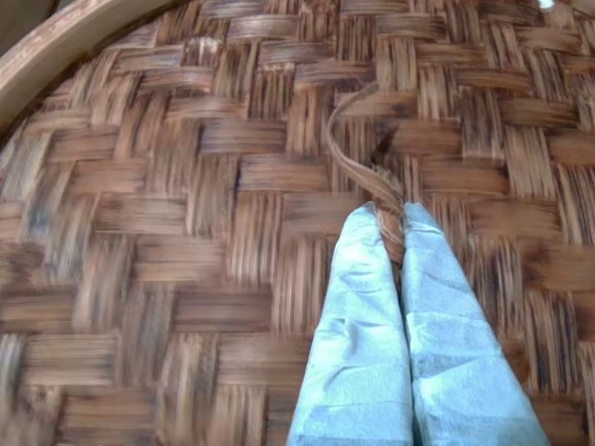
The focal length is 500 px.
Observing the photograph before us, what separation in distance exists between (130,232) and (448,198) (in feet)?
0.310

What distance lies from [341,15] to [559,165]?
9.3cm

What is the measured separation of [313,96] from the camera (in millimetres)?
165

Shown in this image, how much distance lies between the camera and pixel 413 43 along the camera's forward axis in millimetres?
171

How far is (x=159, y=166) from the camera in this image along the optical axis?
0.161 meters

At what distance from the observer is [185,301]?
140 mm

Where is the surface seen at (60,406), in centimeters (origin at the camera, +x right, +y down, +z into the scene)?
(-6.2, 4.8, 13.6)

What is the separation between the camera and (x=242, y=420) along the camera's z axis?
0.126 meters

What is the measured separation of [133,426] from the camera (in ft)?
0.430

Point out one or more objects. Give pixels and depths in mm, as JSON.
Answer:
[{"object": "weave", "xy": [157, 258], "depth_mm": 147}]

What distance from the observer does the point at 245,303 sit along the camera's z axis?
13.8 cm

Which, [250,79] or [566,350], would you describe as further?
[250,79]

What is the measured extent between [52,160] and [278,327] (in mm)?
96

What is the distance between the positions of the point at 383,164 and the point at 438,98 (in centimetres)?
3.2

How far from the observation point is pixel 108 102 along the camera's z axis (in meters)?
0.177

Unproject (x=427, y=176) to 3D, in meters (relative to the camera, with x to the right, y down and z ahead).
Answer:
(0.039, -0.014, 0.147)

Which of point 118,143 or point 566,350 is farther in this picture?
point 118,143
